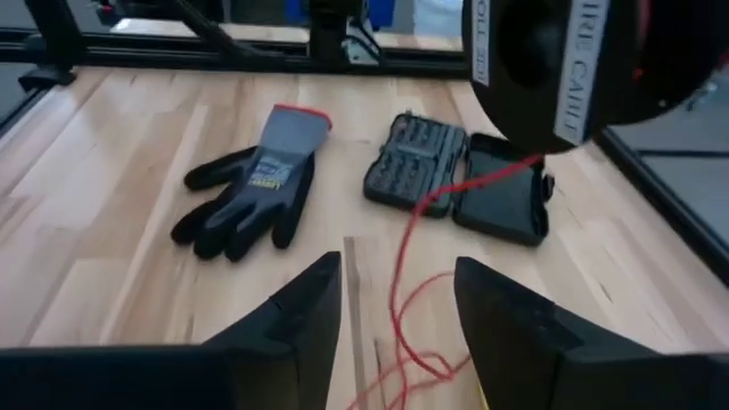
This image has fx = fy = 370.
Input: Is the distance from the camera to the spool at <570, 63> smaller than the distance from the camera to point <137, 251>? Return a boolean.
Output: true
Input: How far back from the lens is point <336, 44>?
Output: ~55.2 centimeters
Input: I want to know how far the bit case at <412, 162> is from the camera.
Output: ~40.7 centimeters
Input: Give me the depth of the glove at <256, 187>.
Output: ~36.1 centimeters
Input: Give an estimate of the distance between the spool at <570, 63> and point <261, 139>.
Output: ~35.9 centimeters
